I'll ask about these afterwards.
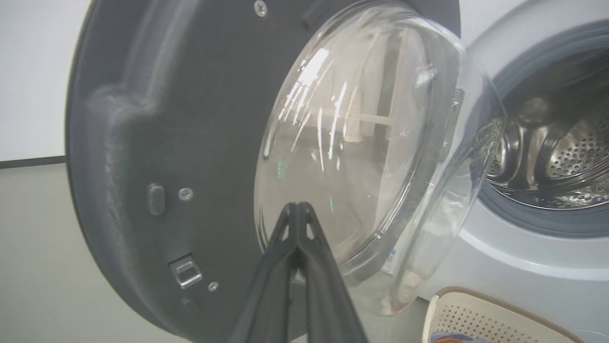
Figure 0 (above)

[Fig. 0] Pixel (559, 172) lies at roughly 0.573 m from the camera.
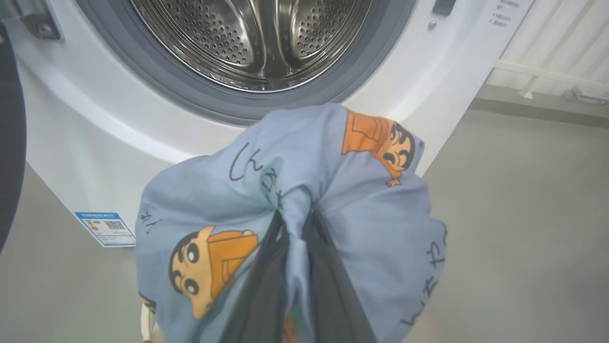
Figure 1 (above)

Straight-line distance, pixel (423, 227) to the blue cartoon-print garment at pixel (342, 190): 0.035 m.
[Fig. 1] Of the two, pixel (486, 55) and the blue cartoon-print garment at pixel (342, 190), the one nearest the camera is the blue cartoon-print garment at pixel (342, 190).
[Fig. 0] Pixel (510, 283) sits 0.434 m from the camera.
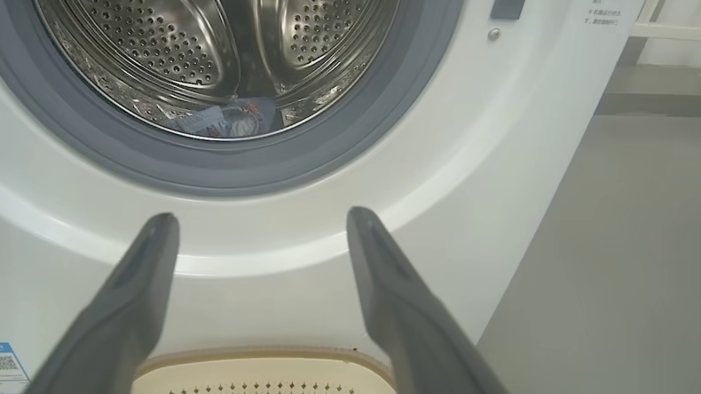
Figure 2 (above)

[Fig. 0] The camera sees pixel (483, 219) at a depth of 0.433 m.
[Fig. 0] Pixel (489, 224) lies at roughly 0.431 m from the camera.
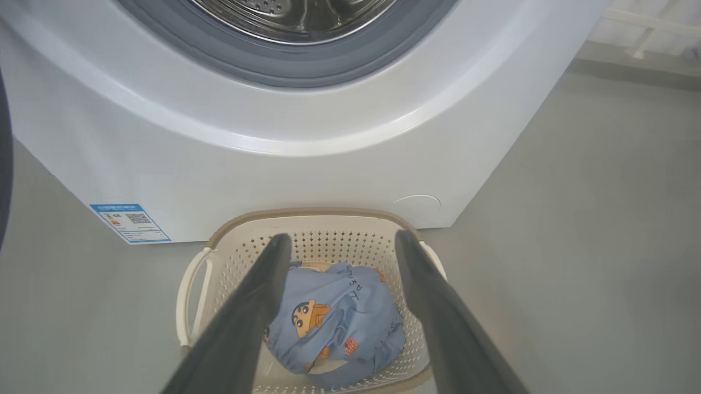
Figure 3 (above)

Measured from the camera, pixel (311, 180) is 0.357 m away.
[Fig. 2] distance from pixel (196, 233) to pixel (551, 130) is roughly 0.293 m
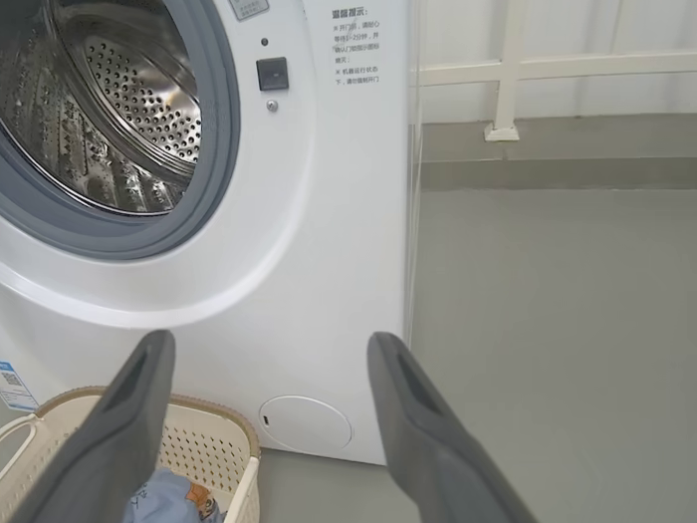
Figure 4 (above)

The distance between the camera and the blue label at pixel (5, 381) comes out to 0.584 m.
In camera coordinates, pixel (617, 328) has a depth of 0.742 m.
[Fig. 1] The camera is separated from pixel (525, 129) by 1.083 m.
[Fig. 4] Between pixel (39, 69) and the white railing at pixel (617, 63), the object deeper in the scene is the white railing at pixel (617, 63).
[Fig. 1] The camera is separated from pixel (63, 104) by 0.231 m.
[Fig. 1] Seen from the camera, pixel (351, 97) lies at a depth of 0.299 m.
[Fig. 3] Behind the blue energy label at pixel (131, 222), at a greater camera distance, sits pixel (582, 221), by 0.205 m.
